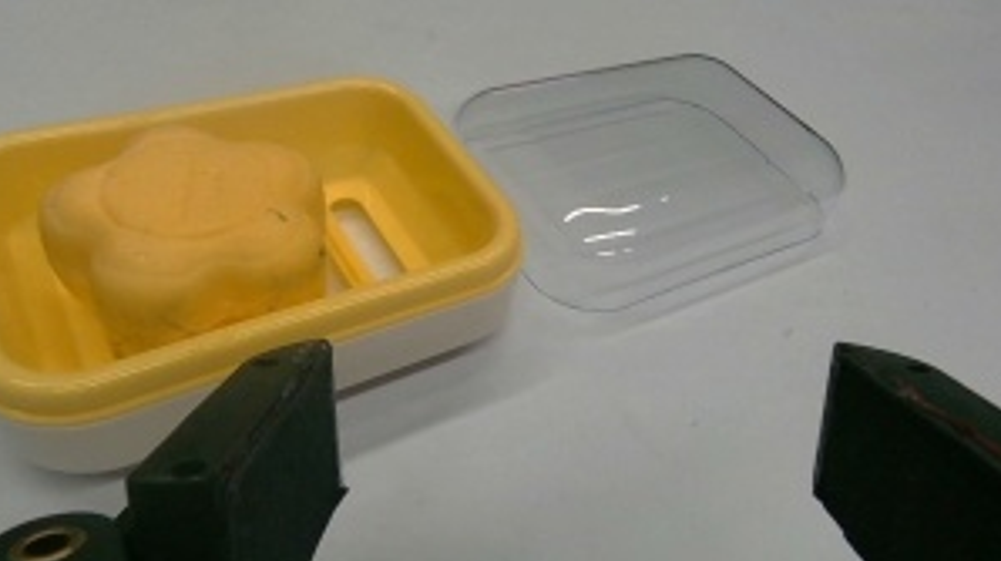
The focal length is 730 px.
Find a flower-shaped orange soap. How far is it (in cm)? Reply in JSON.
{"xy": [183, 226], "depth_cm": 15.9}
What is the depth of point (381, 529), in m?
0.169
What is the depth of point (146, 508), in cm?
6.4
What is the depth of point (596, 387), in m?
0.206
